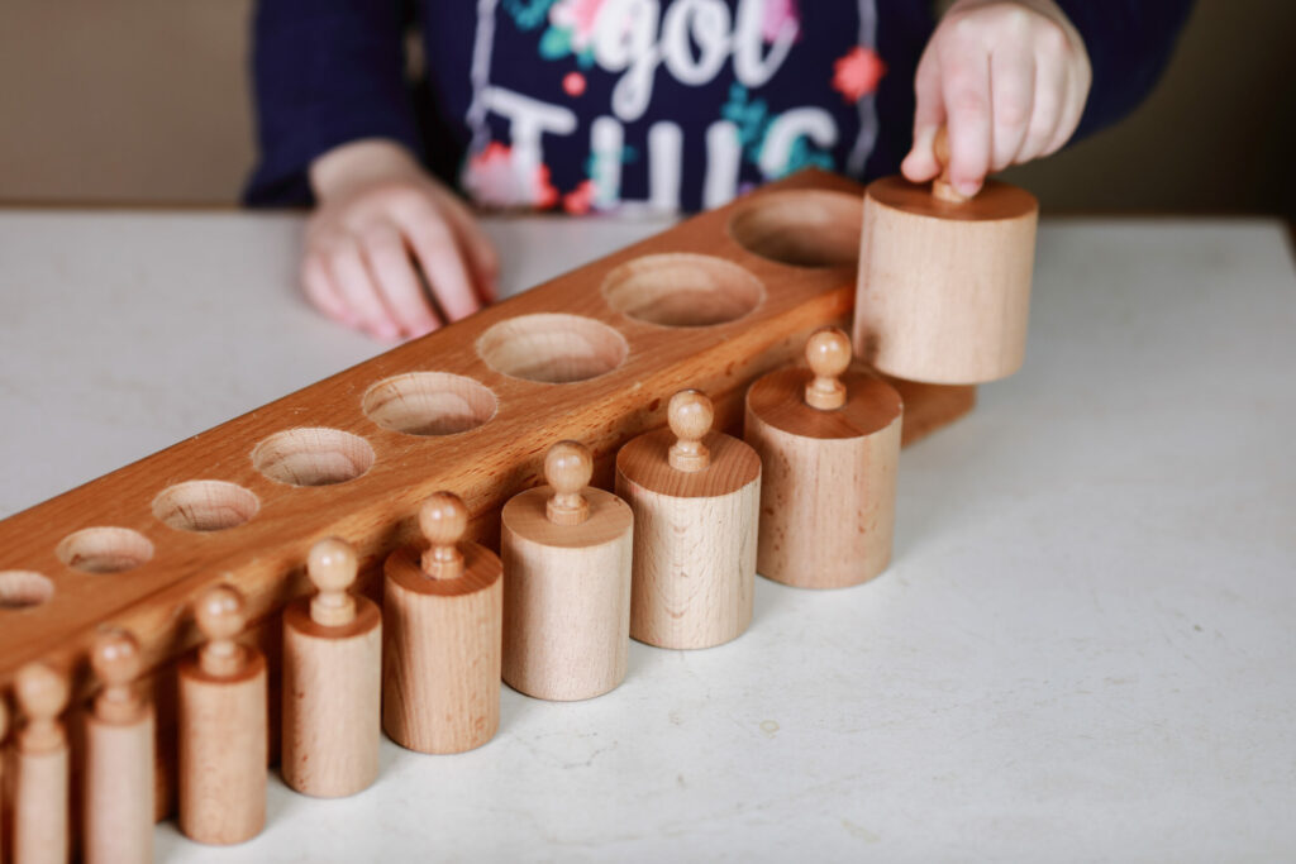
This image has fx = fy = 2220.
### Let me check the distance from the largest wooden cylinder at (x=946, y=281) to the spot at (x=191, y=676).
0.267 metres

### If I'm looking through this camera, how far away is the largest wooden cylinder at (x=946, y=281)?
0.686 metres

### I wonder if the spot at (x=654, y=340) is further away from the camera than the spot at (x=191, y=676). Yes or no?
yes

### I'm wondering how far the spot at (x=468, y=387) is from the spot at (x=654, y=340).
0.061 metres

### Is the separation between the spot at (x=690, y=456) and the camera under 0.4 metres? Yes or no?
no

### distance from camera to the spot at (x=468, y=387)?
0.662 metres

